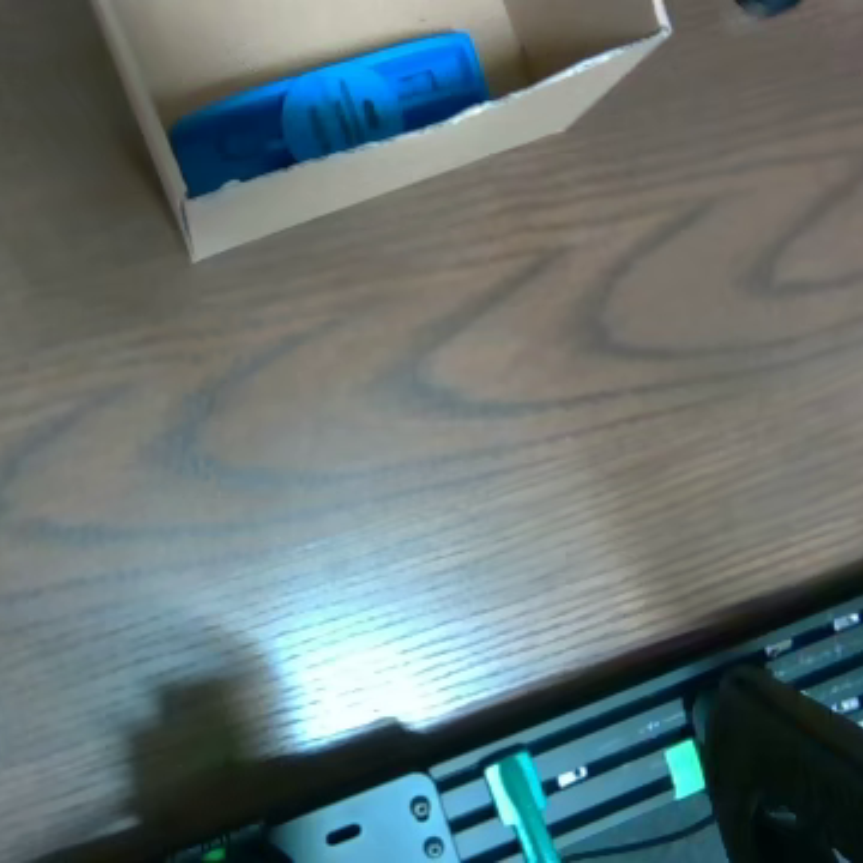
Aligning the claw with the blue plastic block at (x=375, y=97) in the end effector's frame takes two centimetres right and five centimetres up.
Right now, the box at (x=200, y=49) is thirty-four centimetres from the gripper tips.
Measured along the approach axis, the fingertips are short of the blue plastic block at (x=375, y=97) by thirty centimetres.
